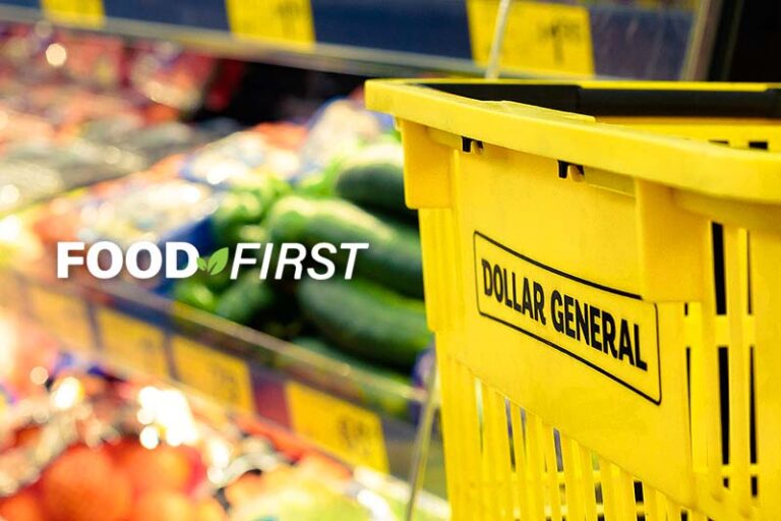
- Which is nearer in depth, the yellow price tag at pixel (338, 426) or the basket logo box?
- The basket logo box.
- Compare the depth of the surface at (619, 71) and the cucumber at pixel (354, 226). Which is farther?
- The cucumber at pixel (354, 226).
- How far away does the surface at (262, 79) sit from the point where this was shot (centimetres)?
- 228 centimetres.
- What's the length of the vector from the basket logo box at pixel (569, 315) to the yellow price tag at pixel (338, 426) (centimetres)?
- 55 centimetres.
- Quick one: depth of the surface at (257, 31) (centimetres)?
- 175 centimetres.
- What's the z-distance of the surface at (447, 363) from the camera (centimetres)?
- 111 centimetres.
